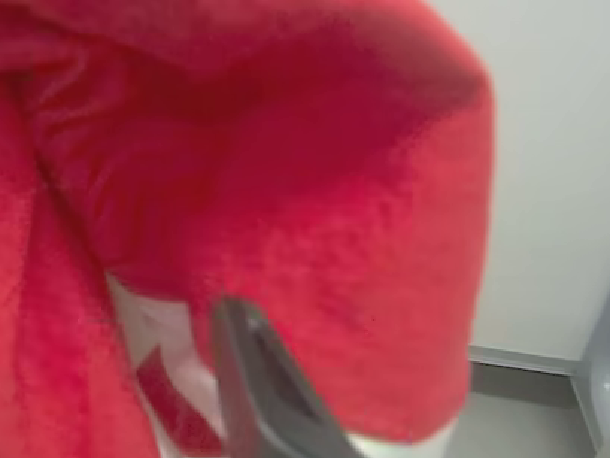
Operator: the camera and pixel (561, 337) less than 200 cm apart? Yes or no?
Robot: Yes.
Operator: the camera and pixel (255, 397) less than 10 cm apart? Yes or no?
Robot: Yes.
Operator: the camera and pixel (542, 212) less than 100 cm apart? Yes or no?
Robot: Yes.
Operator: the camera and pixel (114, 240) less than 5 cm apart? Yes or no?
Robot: No.
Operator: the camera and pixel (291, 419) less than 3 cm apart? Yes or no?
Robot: No.
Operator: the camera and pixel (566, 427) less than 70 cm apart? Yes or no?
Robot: No.
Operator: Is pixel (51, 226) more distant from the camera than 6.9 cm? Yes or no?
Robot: Yes.
